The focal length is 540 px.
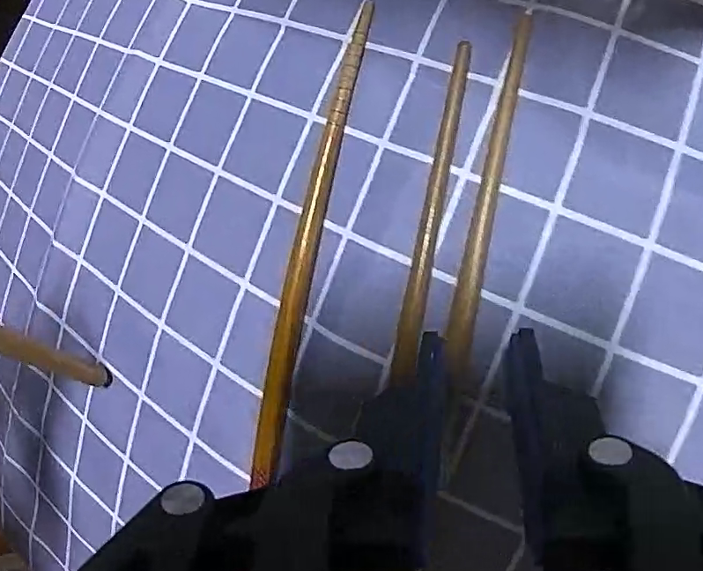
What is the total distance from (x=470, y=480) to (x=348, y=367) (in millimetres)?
45

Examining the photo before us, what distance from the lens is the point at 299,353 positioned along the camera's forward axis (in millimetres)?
156

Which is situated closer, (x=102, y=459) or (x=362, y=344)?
(x=362, y=344)

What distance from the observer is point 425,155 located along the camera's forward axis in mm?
145

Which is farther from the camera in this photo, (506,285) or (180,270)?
(180,270)

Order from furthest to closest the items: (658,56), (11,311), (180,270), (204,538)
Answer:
(11,311), (180,270), (658,56), (204,538)

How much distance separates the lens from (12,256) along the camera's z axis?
0.726 feet

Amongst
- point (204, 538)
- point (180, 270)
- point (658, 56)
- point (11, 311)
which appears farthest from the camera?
point (11, 311)

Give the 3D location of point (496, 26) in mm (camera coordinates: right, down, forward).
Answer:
(40, -74, 139)

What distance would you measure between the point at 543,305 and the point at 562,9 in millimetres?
85

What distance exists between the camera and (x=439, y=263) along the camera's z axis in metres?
0.141

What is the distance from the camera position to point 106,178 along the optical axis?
196 mm

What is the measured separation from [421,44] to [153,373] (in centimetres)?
13.8

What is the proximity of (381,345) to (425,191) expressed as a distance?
43mm

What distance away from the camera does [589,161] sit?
5.00 inches

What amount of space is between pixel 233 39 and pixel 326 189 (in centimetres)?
7.2

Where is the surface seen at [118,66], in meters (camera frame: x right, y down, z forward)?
(-0.103, -0.086, 0.201)

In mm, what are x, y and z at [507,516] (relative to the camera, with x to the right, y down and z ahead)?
(38, 62, 130)

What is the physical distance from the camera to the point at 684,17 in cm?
11.7

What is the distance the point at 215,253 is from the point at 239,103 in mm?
50

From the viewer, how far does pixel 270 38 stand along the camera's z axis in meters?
0.170

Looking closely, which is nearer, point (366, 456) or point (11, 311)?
point (366, 456)

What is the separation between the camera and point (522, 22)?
13.6 cm
